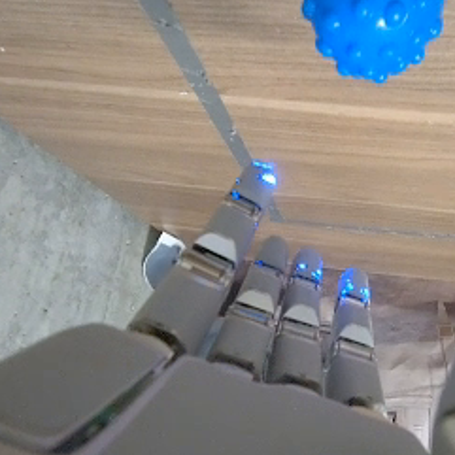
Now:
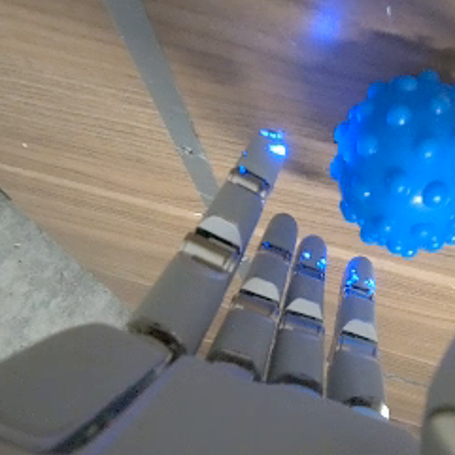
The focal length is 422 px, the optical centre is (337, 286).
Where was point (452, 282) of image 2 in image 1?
[429, 117]
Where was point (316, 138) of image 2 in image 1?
out of view
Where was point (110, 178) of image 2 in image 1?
[92, 70]
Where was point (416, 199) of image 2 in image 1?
[379, 21]
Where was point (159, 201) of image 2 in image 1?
[143, 86]
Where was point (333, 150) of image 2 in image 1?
out of view
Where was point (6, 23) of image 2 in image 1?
out of view
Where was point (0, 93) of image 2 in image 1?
out of view
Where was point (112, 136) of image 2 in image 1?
[87, 23]
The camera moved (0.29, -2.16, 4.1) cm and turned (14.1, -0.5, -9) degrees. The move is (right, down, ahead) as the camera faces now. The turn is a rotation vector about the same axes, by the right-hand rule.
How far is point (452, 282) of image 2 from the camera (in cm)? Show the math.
In image 1: (429, 117)
Lens distortion: small, but non-square pixels can throw off triangulation
Estimated depth ≈ 28.2 cm
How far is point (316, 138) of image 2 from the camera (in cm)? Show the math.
In image 1: out of view, so can't triangulate
Estimated depth ≈ 20.5 cm
